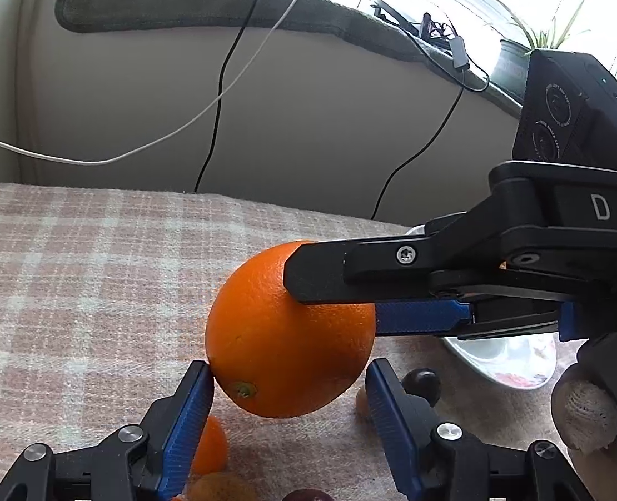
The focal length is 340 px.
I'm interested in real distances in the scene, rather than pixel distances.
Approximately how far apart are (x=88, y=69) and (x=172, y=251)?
256 millimetres

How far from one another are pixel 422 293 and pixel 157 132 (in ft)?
1.188

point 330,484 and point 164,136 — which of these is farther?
point 164,136

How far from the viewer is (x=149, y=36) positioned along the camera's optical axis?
0.278 meters

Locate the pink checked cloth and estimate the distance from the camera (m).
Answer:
(46, 298), 0.155 m

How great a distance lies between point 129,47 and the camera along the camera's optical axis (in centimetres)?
27.8

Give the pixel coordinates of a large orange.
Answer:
(280, 331)

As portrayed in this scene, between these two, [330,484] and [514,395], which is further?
[514,395]

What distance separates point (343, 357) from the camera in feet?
0.348

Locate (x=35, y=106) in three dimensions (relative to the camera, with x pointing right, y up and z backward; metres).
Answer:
(-0.315, 0.180, -0.280)

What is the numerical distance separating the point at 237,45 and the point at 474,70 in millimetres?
323

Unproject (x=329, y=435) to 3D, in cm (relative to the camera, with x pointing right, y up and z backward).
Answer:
(1.2, -9.7, -16.2)

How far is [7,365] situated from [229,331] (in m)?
0.133

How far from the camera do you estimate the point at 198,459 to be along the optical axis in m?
0.119

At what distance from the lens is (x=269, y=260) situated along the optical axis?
11.5cm

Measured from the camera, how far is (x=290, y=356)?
0.328 feet

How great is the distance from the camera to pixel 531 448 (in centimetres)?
6.2

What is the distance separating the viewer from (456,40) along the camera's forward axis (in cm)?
39.1

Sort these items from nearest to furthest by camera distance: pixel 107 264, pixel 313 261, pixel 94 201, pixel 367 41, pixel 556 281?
pixel 556 281 → pixel 313 261 → pixel 107 264 → pixel 94 201 → pixel 367 41
